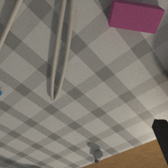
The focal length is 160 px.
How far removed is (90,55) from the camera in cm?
19.4

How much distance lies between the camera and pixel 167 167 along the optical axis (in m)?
2.09

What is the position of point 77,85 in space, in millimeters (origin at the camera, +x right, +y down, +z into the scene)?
(-9, 2, 224)

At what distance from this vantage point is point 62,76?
0.683ft

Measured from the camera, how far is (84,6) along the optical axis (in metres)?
0.16

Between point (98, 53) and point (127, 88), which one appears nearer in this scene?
point (98, 53)

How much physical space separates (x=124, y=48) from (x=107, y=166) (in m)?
2.29

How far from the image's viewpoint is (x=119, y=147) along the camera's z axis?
319mm

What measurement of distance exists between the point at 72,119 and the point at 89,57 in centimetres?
12.2

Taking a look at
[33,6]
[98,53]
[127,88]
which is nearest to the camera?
[33,6]

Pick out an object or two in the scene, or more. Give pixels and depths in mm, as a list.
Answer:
- bolt (97,155): 316 mm
- block (135,16): 147 mm

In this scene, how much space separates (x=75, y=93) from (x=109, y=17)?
0.380ft

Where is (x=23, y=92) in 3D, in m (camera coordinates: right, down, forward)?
(-0.089, 0.013, 0.237)

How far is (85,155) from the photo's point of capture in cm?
34.5

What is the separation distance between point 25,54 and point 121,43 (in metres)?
0.12

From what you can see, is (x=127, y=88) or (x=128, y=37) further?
(x=127, y=88)

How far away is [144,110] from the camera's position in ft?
0.82

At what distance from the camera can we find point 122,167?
2.14m
